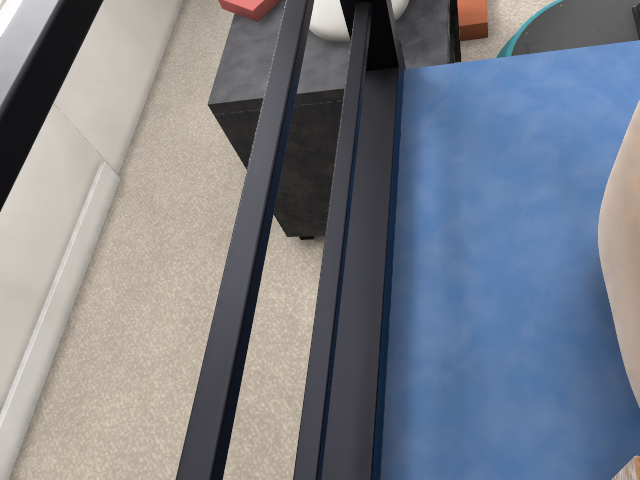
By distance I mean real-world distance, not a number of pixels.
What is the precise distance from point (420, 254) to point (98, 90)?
4.859ft

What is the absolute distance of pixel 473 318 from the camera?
0.628 metres

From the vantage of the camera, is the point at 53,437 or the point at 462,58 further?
the point at 462,58

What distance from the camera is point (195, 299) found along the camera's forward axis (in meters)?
1.532

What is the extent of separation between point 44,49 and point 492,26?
5.992 ft

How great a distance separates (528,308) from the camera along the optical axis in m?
0.617

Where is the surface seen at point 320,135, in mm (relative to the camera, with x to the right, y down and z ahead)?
(1, -211, 1127)

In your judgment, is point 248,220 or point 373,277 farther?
point 373,277

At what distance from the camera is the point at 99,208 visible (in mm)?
1762

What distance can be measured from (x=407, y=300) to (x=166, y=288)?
41.94 inches

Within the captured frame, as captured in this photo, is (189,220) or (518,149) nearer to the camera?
(518,149)

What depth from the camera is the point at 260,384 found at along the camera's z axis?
1.350 metres

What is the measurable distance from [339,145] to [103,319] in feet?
3.960

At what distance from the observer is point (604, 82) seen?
2.458 feet

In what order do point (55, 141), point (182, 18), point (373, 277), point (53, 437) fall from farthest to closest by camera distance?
point (182, 18) > point (55, 141) > point (53, 437) > point (373, 277)

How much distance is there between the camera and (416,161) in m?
0.764

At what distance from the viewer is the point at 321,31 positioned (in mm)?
1074

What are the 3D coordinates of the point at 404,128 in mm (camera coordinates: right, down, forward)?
(121, -160, 801)

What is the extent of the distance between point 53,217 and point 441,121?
123.6 centimetres

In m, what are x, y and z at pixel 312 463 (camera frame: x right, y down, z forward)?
(-0.006, 0.176, 0.440)

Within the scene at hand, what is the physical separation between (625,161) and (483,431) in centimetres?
30.3

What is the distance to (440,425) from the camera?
578 mm

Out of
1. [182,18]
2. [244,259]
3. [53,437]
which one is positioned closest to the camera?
[244,259]
